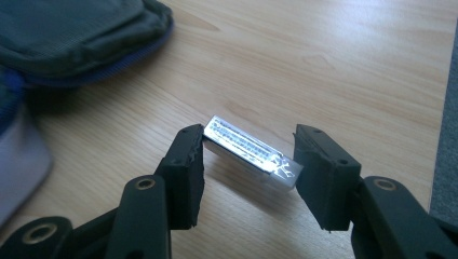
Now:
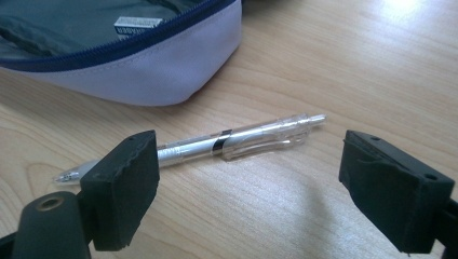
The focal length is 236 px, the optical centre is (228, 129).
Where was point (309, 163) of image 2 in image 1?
out of view
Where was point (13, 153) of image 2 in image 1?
out of view
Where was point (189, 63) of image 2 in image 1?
out of view
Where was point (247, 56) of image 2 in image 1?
[57, 193]
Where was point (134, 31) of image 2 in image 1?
out of view
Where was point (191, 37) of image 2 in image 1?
out of view
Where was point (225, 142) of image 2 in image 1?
out of view
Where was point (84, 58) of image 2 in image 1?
moved
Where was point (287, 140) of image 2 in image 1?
out of view
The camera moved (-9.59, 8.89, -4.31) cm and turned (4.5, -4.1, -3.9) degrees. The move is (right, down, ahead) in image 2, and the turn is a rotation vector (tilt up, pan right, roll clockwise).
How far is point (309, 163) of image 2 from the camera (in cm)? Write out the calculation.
Match in image 1: out of view, so can't triangulate
Depth: about 12.5 cm
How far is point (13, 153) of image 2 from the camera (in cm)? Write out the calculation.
Match in image 1: out of view, so can't triangulate
Depth: about 13.7 cm
